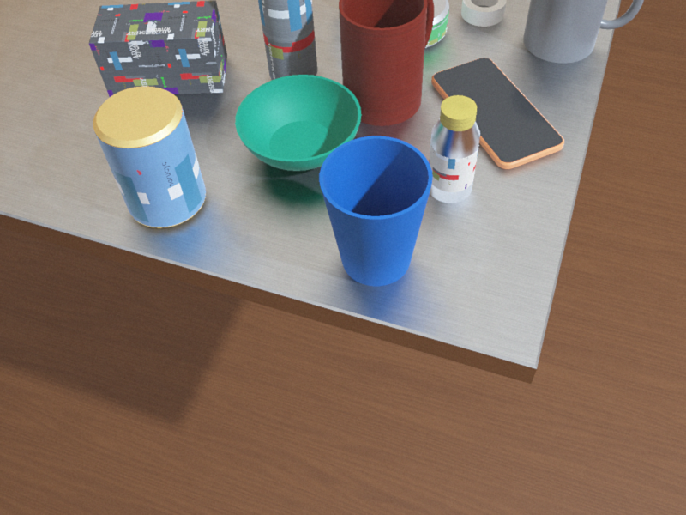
Q1. What's the straight distance from the spot at pixel [524, 146] over to the cup @ [376, 191]?
A1. Approx. 17.7 cm.

Q2. camera to the mug @ [385, 56] distance pls
A2. Approx. 66.0 cm.

Q3. Depth to the bottle @ [454, 149], please.
A3. Approx. 61.0 cm.

Q4. Is the spot at pixel [391, 53] less than 50 cm out from the lens? Return a boolean.
A4. False

Q5. Could you estimate how much farther the box @ [160, 47] is from the camera than the spot at pixel [360, 142]?
A5. Approx. 15.1 cm.

Q6. From where the camera stands, is the spot at pixel [266, 452] or the spot at pixel [524, 146] closer?
A6. The spot at pixel [524, 146].

